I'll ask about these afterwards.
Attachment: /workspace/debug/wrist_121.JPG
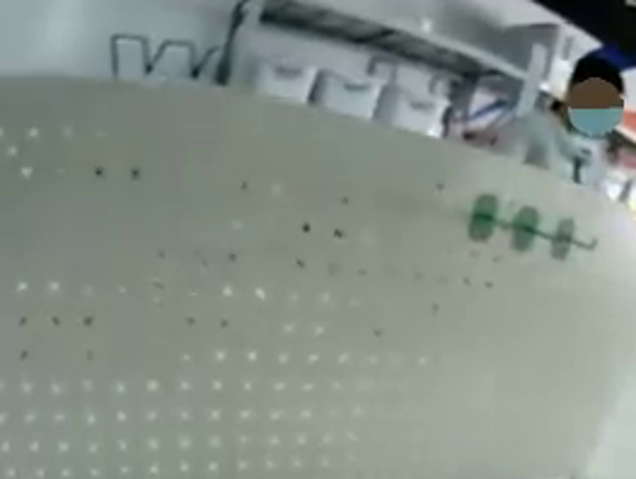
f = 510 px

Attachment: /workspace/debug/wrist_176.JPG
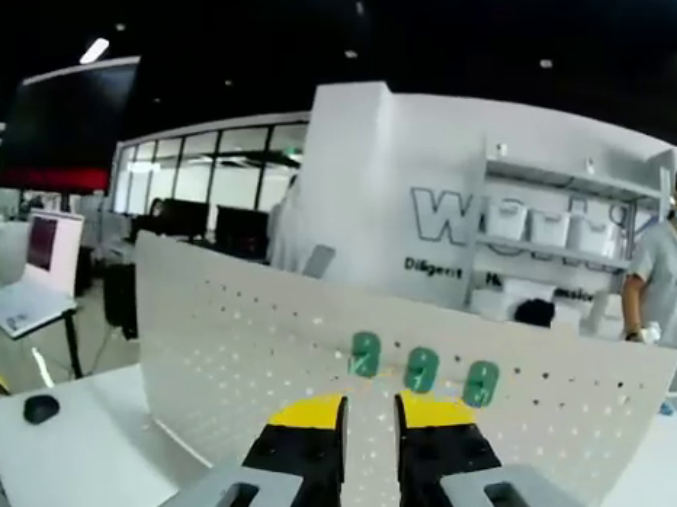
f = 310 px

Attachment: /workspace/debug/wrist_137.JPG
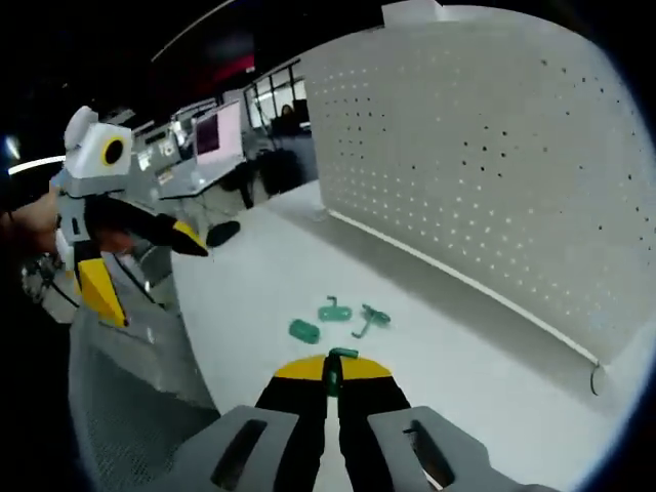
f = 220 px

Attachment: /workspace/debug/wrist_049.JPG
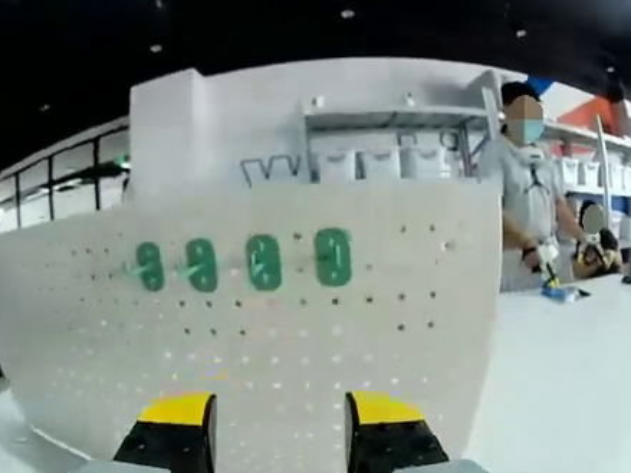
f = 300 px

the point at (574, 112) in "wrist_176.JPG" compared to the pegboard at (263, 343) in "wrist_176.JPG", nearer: the pegboard at (263, 343) in "wrist_176.JPG"
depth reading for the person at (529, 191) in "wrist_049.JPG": 1.16 meters
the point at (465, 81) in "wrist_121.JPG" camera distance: 3.08 meters
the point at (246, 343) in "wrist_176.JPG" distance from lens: 0.33 meters
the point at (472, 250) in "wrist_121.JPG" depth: 0.43 meters
